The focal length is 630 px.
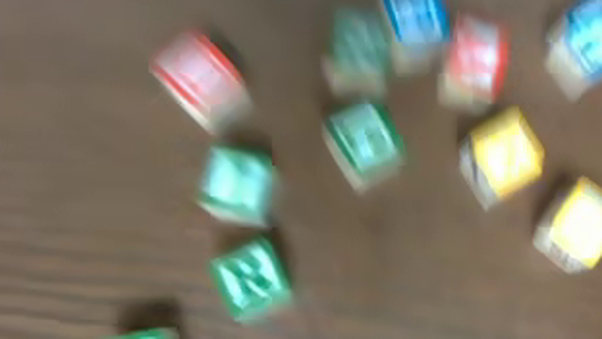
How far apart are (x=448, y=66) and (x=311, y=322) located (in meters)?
0.155

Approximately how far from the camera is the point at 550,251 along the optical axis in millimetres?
334

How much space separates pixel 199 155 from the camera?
1.154 feet

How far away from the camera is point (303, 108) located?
1.171 ft

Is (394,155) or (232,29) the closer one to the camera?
(394,155)

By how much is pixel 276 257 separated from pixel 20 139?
5.81 inches

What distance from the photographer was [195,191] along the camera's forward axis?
1.138 ft

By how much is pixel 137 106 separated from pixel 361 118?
0.123 metres

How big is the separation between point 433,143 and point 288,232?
9.5 centimetres

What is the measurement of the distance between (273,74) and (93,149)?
10.3cm

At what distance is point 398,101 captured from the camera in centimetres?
35.8

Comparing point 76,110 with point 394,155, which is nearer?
point 394,155

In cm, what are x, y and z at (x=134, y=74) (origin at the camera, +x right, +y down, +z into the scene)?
(-8.9, -5.1, 36.3)

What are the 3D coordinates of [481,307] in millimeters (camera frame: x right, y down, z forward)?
(99, 75, 330)

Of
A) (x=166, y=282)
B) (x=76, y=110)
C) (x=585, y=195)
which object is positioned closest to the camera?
(x=585, y=195)

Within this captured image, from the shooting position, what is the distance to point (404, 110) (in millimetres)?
356

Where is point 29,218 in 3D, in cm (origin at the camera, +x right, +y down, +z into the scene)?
(-13.7, 2.6, 34.5)

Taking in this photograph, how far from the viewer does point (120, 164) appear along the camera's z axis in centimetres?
35.1

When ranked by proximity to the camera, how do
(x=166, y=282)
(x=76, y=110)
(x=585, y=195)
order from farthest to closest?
1. (x=76, y=110)
2. (x=166, y=282)
3. (x=585, y=195)

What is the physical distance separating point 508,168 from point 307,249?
0.115m

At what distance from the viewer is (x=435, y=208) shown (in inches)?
13.50

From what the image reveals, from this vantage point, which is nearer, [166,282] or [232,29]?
[166,282]

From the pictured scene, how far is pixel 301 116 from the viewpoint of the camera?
35.6cm
